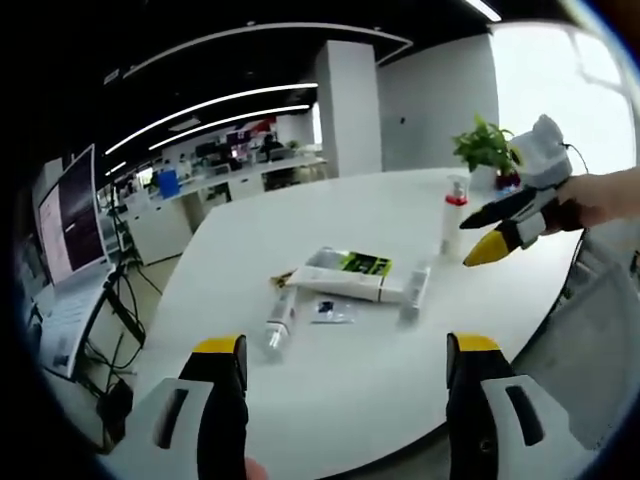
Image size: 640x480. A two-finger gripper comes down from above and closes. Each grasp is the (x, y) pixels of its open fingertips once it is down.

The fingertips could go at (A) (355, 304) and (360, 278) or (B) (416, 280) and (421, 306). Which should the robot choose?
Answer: A

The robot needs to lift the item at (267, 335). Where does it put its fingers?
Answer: [[396, 311], [428, 313]]

